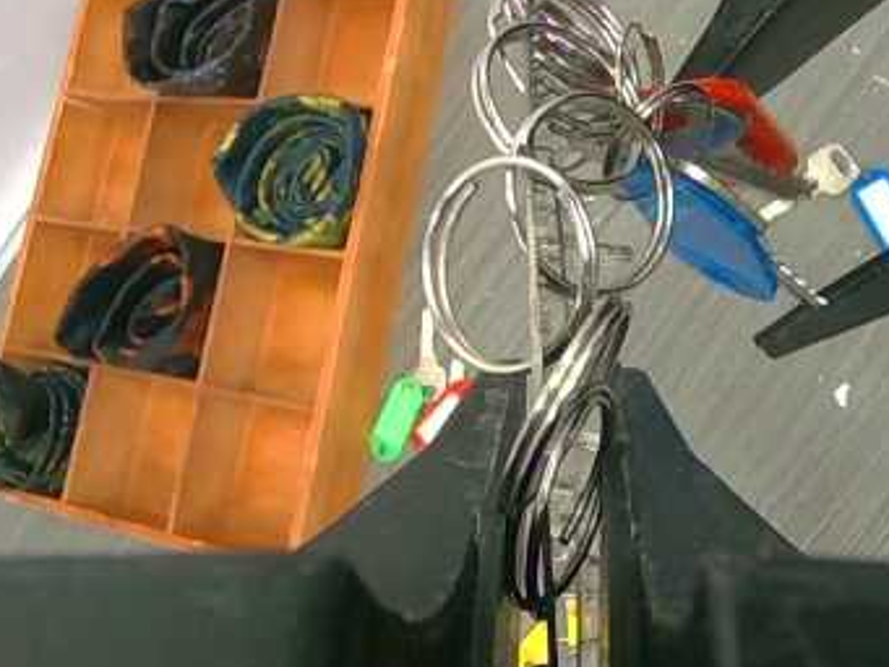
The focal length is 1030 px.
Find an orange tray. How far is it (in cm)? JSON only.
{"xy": [241, 457], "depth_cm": 60.5}
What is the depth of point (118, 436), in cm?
62.3
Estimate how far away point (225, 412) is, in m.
0.593
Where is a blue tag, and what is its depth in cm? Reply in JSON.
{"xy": [885, 204], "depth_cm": 48.8}
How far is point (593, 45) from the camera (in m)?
0.143
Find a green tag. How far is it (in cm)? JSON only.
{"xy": [392, 433], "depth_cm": 57.2}
